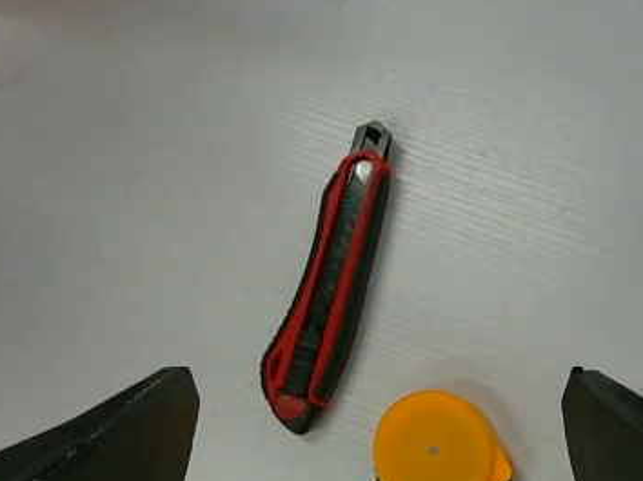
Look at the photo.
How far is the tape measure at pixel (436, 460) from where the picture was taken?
Roughly 12.3 in.
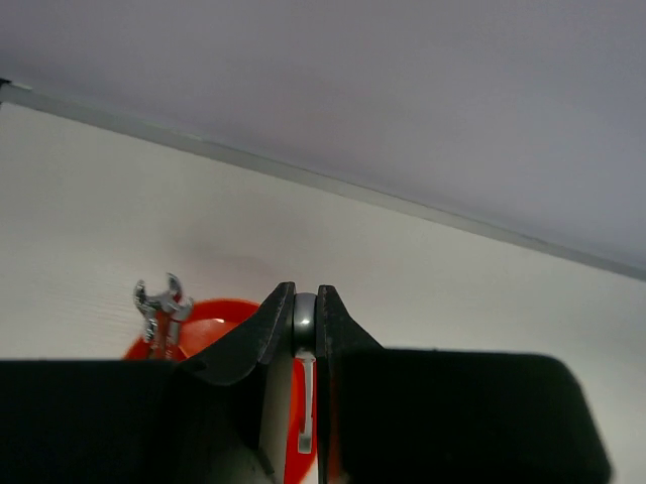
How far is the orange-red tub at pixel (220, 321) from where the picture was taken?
Roughly 11.8 in.
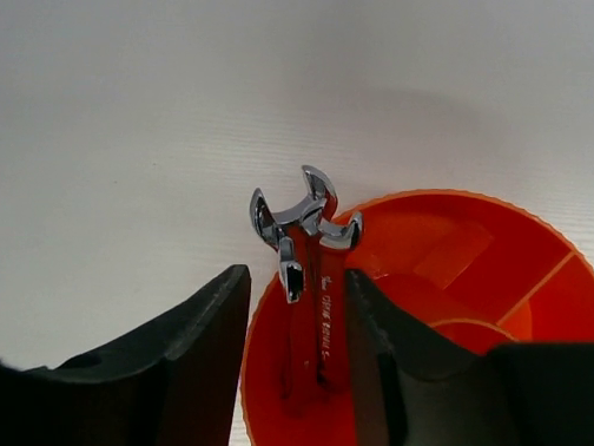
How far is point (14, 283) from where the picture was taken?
Roughly 10.6 in.
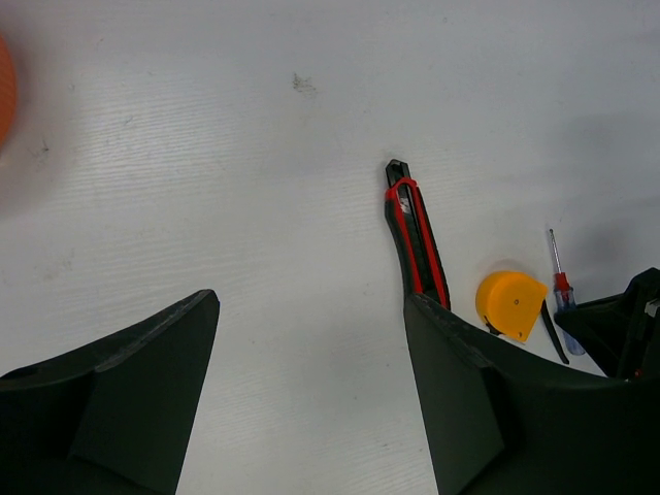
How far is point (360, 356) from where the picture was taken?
Roughly 13.5 in.
